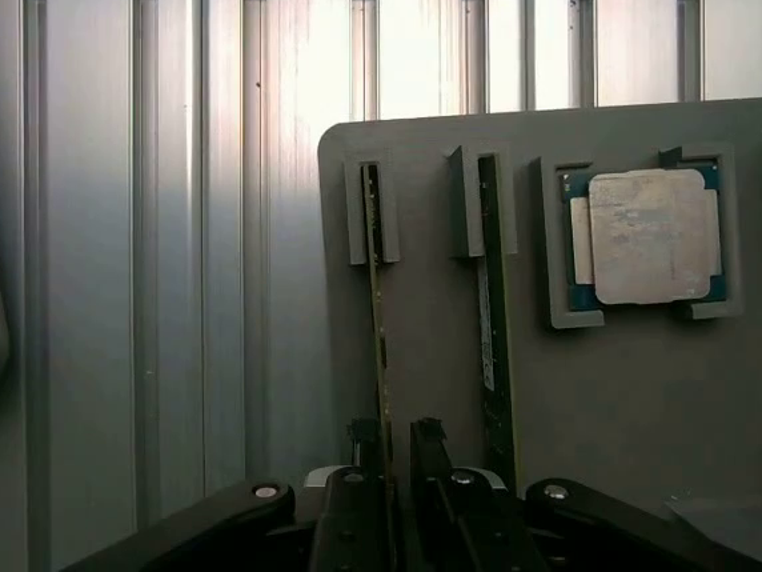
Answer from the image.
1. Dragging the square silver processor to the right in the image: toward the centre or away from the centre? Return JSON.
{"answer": "away from the centre"}
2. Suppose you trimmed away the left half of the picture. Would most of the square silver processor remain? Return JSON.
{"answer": "yes"}
